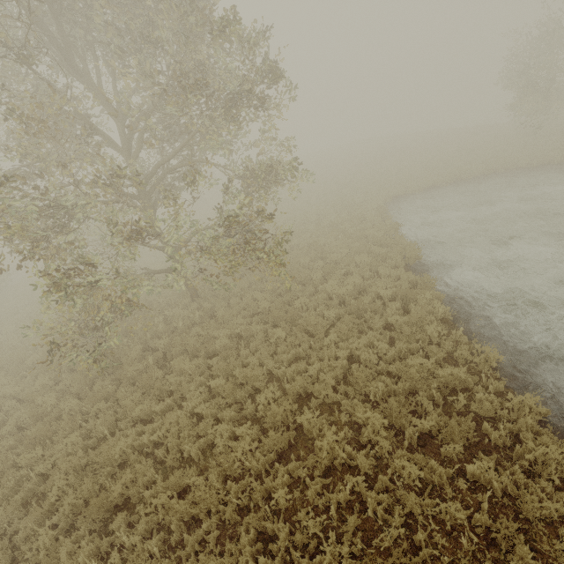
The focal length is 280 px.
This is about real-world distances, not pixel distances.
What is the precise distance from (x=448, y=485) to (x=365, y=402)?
2219 millimetres

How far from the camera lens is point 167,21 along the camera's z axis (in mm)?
6805

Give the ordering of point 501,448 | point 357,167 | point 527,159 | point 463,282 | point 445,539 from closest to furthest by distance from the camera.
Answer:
point 445,539, point 501,448, point 463,282, point 527,159, point 357,167

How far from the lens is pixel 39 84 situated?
8.89 meters

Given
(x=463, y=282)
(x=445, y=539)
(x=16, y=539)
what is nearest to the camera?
(x=445, y=539)

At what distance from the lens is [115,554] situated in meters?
4.98

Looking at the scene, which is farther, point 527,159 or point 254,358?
point 527,159

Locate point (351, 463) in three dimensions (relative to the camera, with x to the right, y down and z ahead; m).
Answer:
(1.38, 3.62, 5.61)

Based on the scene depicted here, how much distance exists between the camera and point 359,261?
1197cm

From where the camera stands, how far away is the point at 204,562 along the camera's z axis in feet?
15.4

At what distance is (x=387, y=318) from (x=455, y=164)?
1872cm

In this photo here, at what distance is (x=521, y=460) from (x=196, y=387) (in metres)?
7.49

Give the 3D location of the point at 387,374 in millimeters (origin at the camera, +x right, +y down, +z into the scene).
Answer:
(2731, 2388, 7312)

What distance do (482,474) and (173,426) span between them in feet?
21.5

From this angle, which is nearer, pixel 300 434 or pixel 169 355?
pixel 300 434

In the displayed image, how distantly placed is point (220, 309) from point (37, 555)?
24.5 feet

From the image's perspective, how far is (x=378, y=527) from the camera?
475 centimetres

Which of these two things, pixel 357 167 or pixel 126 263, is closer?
pixel 126 263

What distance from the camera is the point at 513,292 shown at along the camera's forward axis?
908 cm

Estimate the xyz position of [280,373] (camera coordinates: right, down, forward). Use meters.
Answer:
(-0.04, 2.57, 7.95)

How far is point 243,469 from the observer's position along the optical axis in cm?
613

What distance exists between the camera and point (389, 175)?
76.0 feet
